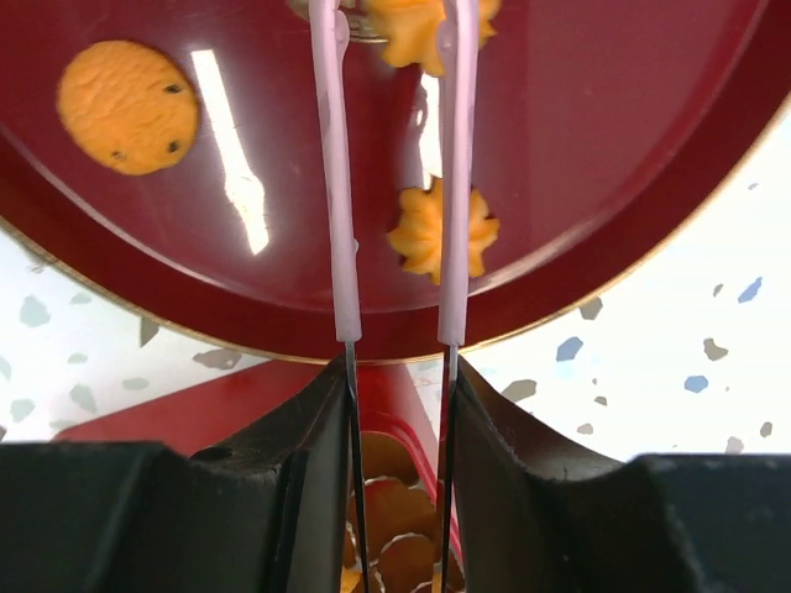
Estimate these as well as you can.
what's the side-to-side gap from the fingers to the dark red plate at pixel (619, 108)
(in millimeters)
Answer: 82 millimeters right
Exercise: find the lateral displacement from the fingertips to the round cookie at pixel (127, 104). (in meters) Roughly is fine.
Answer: 0.09 meters left
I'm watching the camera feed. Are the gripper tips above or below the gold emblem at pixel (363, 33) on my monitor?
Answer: Below
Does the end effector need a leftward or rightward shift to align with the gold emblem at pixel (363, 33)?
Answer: Left
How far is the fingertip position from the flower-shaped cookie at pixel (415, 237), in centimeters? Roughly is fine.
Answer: 6 centimeters
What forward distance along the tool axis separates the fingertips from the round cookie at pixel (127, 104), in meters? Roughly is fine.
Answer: 0.07 meters
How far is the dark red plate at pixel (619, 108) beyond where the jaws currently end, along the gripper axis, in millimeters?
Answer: 91 millimeters
